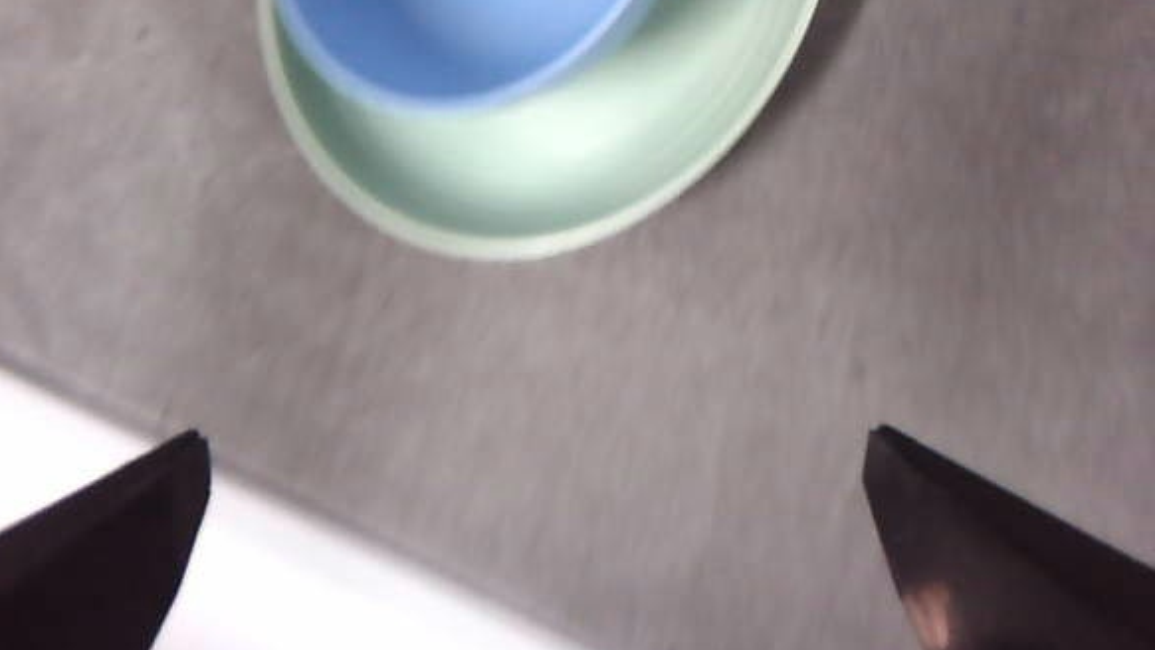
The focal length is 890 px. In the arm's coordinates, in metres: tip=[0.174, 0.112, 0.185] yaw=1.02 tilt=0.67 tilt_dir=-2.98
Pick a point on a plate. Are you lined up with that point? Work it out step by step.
Plate: at (535, 177)
Where the gripper would land, going straight down: (787, 404)
Offset right in the image ≈ -0.077 m
Offset up in the image ≈ 0.072 m
Image right, in the arm's axes = (cos(yaw), sin(yaw)) = (cos(1.02), sin(1.02)) = (0.523, 0.852)
Image up, in the arm's axes = (-sin(yaw), cos(yaw)) = (-0.852, 0.523)
Move = offset right × image right + offset up × image up = -0.077 × (0.523, 0.852) + 0.072 × (-0.852, 0.523) = (-0.102, -0.028) m
Target = tip + move = (0.174, 0.112) + (-0.102, -0.028) = (0.072, 0.084) m
Length of the move = √((-0.102)² + (-0.028)²) = 0.106 m
Lined up (within 0.02 m)? 0.106 ≥ 0.02, so no
